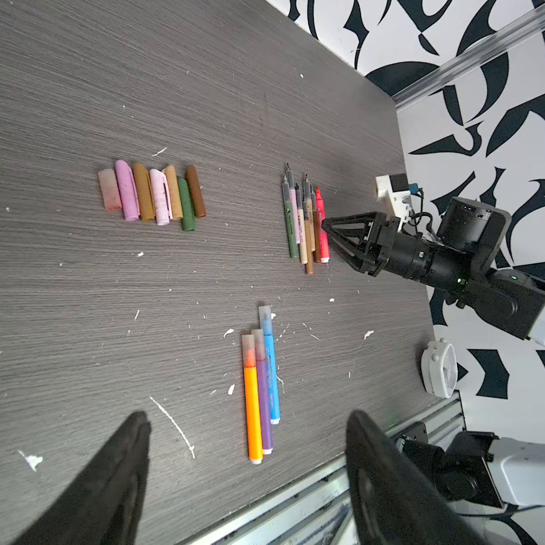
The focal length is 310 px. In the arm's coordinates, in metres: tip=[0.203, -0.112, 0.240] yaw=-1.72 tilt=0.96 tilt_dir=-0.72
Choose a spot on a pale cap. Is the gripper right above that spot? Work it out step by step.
Pale cap: at (265, 317)
Spot straight below the gripper: (77, 382)
Error right in the image ≈ 0.213 m
Error up in the image ≈ 0.063 m
Image right, in the arm's axes = (cos(yaw), sin(yaw)) = (cos(-1.72), sin(-1.72)) = (-0.149, -0.989)
Image up, in the arm's axes = (-sin(yaw), cos(yaw)) = (0.989, -0.149)
Move = error right × image right + error up × image up = 0.213 × (-0.149, -0.989) + 0.063 × (0.989, -0.149) = (0.031, -0.220) m
Target = tip + move = (0.203, -0.112) + (0.031, -0.220) = (0.234, -0.332) m
Distance to move = √(0.031² + (-0.220)²) = 0.222 m
Lined up (within 0.02 m)? 0.222 ≥ 0.02, so no
